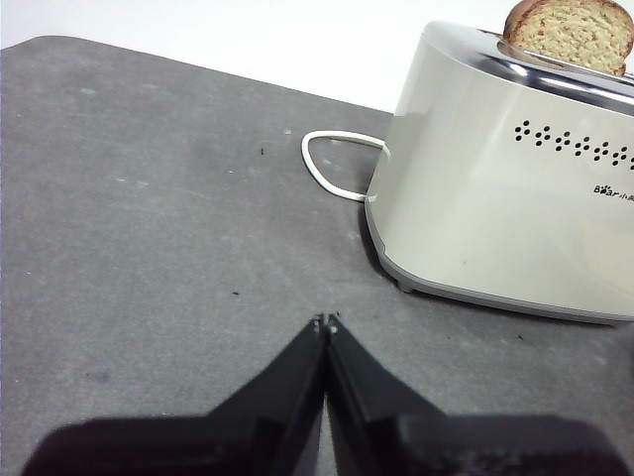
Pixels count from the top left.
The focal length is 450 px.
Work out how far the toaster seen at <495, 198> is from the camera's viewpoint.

30 cm

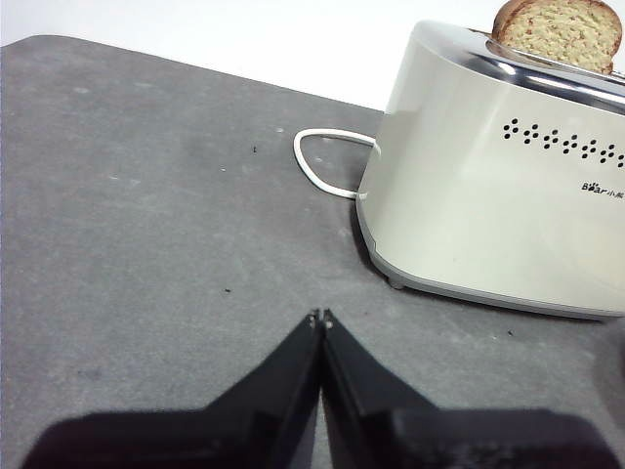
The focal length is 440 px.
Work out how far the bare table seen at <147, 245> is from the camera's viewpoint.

32 cm

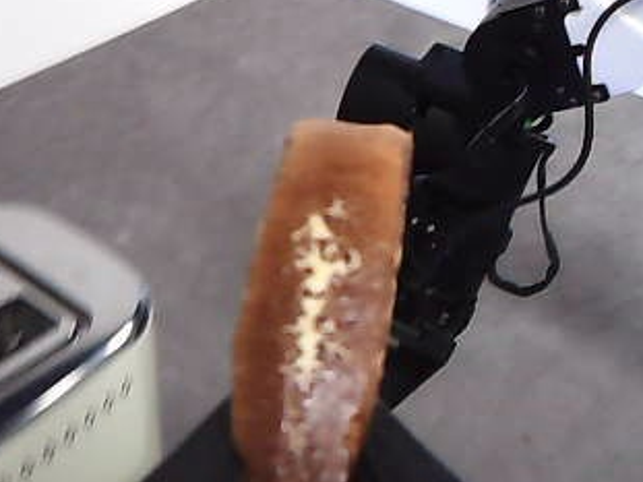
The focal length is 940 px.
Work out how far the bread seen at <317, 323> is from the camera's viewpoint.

10 cm

